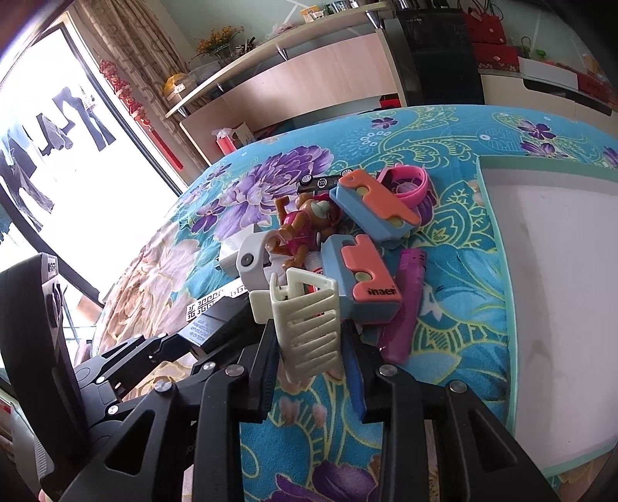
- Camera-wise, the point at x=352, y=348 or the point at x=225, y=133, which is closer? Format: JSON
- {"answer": "point at x=352, y=348"}
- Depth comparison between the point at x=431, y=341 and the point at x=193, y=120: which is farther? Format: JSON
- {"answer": "point at x=193, y=120"}
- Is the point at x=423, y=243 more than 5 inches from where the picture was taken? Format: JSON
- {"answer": true}
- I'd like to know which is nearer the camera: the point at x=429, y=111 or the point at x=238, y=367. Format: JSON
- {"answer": "point at x=238, y=367"}
